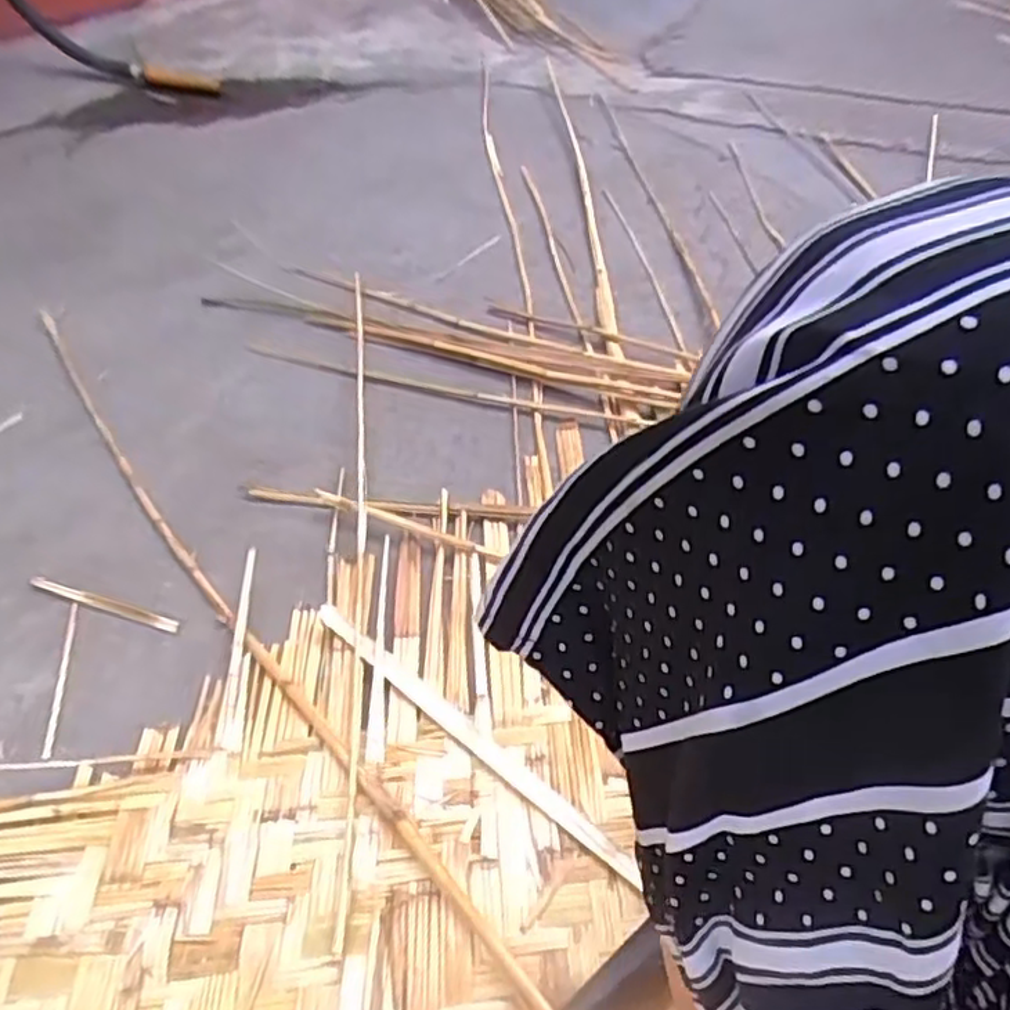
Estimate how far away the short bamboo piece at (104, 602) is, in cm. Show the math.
Endpoints: (30, 582), (179, 628)
Actual size ≈ 13.3 cm
Size in pixels = √((179 - 30)² + (628 - 582)²) = 156 px
Focal length ≈ 830 px
Distance from the camera = focal length × actual size / size in pixels = 830 × 13.3 / 156 = 70.8 cm
